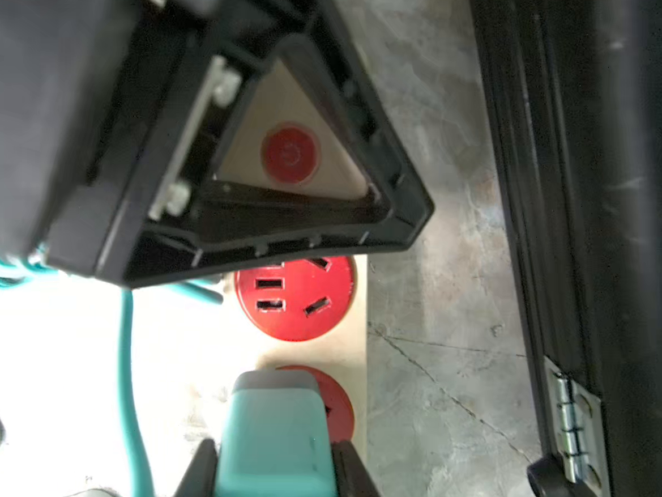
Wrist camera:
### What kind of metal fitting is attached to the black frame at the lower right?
A hinge

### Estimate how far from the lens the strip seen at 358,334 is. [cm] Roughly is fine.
12

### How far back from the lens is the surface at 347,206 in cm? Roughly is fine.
11

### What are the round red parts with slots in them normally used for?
Plugging in electrical devices

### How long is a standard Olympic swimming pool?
50 metres

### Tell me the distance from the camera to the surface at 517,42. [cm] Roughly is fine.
11

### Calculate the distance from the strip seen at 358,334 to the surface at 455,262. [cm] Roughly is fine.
5

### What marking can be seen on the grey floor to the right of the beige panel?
The floor has a thin, dark crack running across it.

